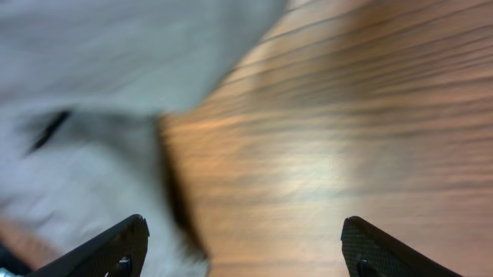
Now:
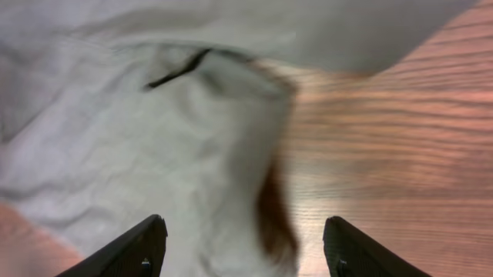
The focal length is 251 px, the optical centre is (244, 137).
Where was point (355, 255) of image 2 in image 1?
on the gripper
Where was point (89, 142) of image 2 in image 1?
[66, 180]
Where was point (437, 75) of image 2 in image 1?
[317, 90]
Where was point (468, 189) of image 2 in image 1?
[378, 188]
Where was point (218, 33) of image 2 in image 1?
[116, 80]
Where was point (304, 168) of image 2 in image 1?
[231, 183]
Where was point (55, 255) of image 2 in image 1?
hidden
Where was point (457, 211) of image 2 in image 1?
[374, 207]
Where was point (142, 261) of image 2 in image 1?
on the gripper
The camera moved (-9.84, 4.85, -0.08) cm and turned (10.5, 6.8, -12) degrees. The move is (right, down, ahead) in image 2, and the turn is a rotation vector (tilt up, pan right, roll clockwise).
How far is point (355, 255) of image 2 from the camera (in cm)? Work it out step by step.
Same point in image 1: it moves with the camera, so can't triangulate
Estimated depth ≈ 6.9 cm
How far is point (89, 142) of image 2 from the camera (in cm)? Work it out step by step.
Same point in image 1: (66, 180)
Lens distortion: small
With the camera's turn undone = (66, 180) rotated by (-10.5, -6.8, 12) degrees = (-2, 188)
Parallax in x = -2 − 89 = -91 px
Pixels from centre = -2 − 244 = -246 px
Depth = (focal length × move right − pixels from centre × move ahead) ÷ parallax = (251 × (-9.84) − (-246) × (-0.08)) ÷ (-91) = (-2469.84 − 19.68) ÷ (-91) = -2489.52 ÷ (-91) = 27.4 cm
